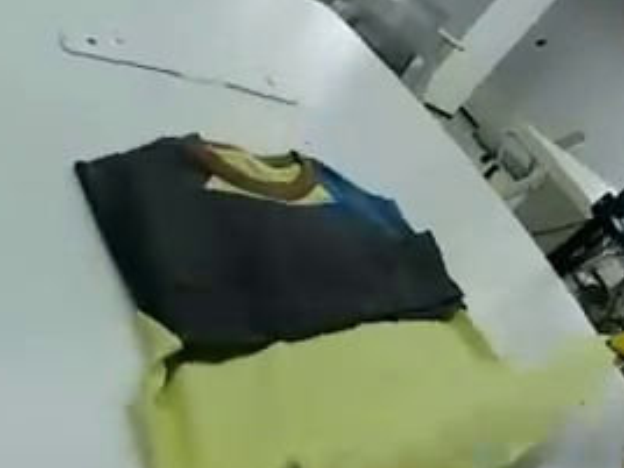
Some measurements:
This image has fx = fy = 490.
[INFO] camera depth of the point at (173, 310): 0.255m
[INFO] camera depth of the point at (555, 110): 4.449m
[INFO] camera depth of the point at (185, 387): 0.232m
